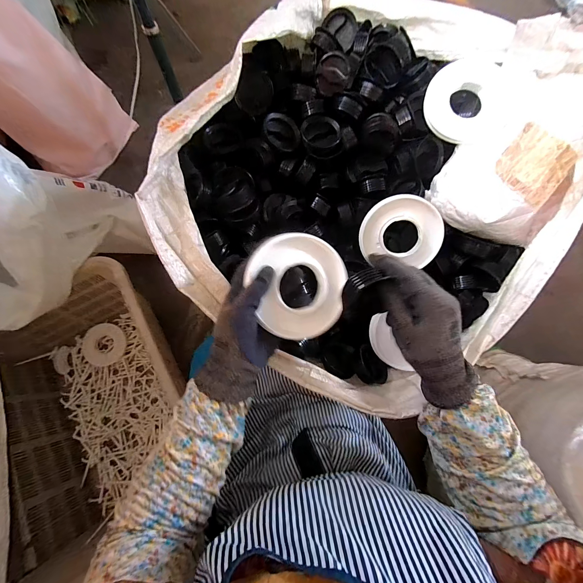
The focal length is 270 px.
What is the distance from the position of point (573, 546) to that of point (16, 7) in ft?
4.58

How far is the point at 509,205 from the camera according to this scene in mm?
406

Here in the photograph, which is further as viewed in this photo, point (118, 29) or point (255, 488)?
point (118, 29)

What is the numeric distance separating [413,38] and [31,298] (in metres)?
0.92

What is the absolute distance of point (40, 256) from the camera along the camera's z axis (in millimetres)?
551

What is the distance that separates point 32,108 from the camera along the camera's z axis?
2.686ft

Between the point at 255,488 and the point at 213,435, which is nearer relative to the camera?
the point at 213,435

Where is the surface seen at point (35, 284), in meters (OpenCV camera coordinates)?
(-0.529, -0.014, 0.562)

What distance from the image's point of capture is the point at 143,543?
0.841 feet

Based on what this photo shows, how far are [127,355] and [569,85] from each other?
1.12m

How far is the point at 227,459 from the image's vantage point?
1.036ft

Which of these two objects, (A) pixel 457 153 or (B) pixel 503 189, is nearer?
(B) pixel 503 189

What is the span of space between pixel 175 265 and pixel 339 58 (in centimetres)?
42.5

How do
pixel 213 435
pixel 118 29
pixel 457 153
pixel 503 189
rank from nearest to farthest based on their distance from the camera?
pixel 213 435
pixel 503 189
pixel 457 153
pixel 118 29

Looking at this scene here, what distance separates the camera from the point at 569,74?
0.35m

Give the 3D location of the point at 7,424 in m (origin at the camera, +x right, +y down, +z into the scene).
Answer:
(-0.660, 0.309, 0.631)

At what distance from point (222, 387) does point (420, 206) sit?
395 millimetres

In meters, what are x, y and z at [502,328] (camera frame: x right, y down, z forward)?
(0.280, 0.049, 0.360)

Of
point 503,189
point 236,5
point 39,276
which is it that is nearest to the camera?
point 503,189

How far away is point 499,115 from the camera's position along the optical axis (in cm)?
43.4

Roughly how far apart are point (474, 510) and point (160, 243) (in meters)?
0.49

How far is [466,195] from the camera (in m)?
0.44

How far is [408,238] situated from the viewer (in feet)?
1.54
